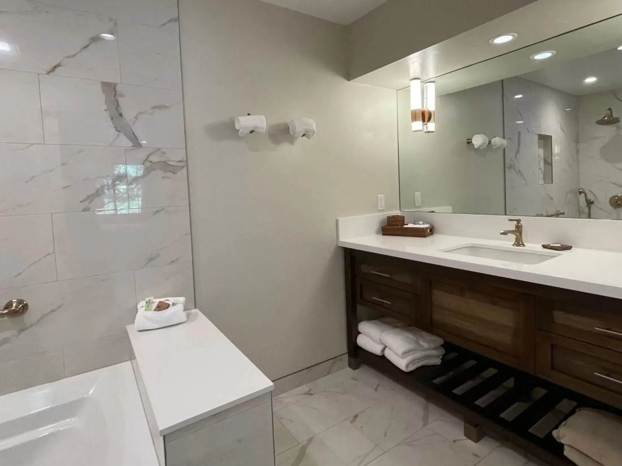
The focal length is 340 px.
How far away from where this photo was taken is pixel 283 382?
87.0 inches

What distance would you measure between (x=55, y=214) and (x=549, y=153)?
2.57 m

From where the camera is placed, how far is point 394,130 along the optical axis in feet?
8.35

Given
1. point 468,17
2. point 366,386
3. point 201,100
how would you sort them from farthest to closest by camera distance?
point 366,386, point 201,100, point 468,17

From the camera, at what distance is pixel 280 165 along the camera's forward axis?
205 cm

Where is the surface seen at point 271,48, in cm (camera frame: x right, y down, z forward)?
(-23, -110, 196)

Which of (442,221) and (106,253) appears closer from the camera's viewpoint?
(106,253)

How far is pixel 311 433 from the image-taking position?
6.06ft

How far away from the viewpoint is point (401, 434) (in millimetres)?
1793

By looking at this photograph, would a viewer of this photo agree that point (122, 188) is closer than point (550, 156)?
Yes

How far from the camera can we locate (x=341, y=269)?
7.88ft

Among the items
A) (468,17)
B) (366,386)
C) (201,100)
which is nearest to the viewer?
(468,17)

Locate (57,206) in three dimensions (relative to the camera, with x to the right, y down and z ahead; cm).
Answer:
(-109, -12, 151)

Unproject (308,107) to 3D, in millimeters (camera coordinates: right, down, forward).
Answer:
(-9, -803, 2116)

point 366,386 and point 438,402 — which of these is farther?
point 366,386

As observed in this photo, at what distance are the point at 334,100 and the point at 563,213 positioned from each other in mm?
1513

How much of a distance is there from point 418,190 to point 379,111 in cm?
65

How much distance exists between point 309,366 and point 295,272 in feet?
2.11

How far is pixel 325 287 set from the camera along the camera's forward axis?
7.65 ft

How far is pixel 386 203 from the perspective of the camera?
255cm

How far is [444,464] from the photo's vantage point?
1.59 m

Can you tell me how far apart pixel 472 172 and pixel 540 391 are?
4.47 feet

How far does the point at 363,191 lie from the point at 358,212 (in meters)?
0.16
